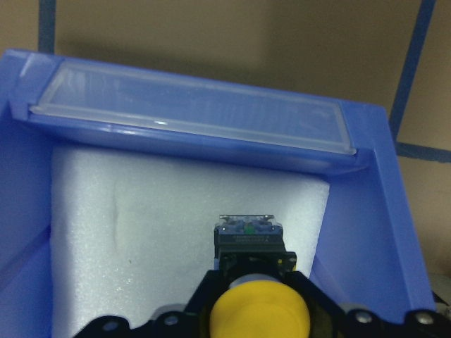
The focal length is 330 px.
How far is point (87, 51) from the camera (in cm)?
21.0
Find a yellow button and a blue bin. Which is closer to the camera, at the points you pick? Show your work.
Yellow button: at (258, 309), depth ~ 12.6 cm
Blue bin: at (58, 98), depth ~ 15.2 cm
Compare the depths: 12.6 < 15.2
Answer: yellow button
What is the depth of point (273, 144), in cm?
16.4
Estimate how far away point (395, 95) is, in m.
0.234
